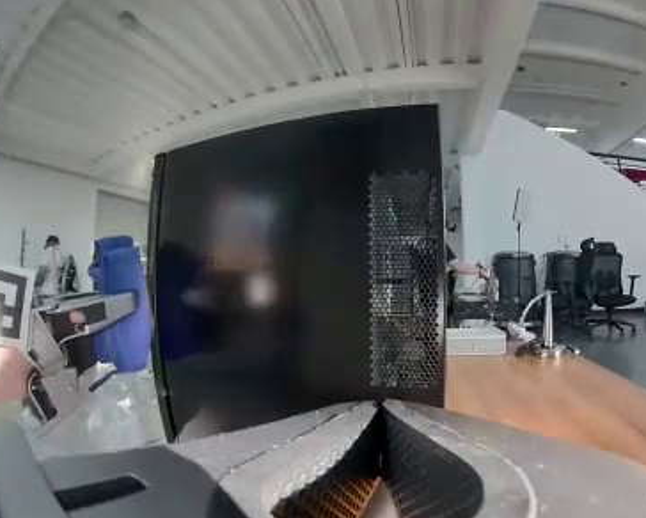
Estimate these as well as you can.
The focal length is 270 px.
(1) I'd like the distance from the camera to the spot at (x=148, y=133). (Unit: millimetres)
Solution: It's roughly 3276 mm from the lens.
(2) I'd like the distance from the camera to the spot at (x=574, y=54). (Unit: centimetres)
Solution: About 263.7 cm.
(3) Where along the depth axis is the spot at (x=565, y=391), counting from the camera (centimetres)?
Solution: That's 49.8 cm.
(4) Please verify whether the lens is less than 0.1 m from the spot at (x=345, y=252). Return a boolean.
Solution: false
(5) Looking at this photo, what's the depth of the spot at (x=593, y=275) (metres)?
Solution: Roughly 2.354 m from the viewpoint.
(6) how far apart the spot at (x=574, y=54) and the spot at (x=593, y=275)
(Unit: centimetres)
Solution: approx 385.2 cm
